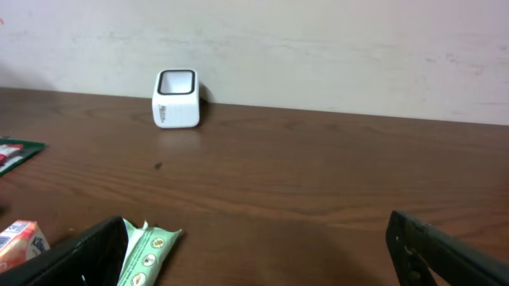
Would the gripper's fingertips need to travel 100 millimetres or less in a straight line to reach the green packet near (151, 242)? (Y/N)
N

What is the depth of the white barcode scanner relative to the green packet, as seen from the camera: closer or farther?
farther

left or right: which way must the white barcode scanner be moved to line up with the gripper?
right

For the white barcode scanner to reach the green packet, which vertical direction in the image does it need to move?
down

